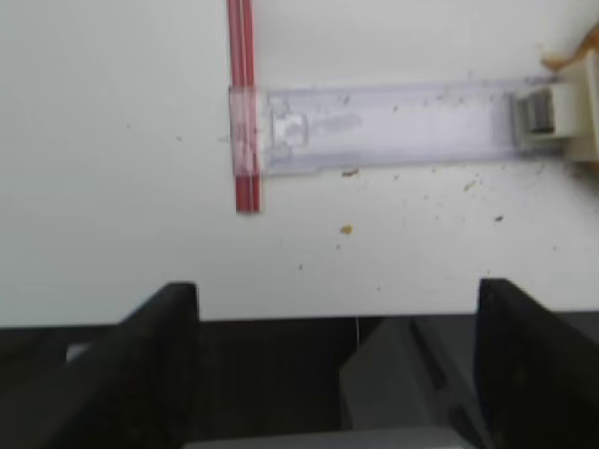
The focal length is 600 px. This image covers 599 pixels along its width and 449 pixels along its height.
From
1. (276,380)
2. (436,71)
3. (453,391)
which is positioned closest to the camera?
(436,71)

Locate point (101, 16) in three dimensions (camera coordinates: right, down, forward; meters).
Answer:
(-0.085, -0.090, 0.262)

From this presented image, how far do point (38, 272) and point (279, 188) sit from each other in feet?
0.360

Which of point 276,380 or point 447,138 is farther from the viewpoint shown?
point 276,380

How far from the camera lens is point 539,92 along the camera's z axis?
0.221m

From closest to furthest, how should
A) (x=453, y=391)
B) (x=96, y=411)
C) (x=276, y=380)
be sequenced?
(x=96, y=411) → (x=453, y=391) → (x=276, y=380)

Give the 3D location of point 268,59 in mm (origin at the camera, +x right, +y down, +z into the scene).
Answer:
(-13, -71, 259)

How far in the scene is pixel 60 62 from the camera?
264 mm

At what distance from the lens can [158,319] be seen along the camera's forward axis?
102mm

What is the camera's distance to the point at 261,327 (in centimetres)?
55.3

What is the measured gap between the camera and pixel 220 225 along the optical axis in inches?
10.43

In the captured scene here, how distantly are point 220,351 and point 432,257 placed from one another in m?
0.333

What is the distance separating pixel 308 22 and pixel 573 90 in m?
0.113

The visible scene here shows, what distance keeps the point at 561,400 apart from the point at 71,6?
25.3cm

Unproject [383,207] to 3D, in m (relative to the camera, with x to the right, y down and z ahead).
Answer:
(0.036, -0.007, 0.260)

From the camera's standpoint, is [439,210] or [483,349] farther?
[439,210]

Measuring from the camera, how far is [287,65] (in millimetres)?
258

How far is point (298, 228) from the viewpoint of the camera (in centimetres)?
26.3

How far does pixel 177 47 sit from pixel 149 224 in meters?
0.078

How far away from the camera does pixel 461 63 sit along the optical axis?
0.254 meters

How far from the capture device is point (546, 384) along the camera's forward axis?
0.086 metres

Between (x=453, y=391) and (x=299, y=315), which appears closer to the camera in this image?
(x=299, y=315)

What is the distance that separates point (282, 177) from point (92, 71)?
0.093m
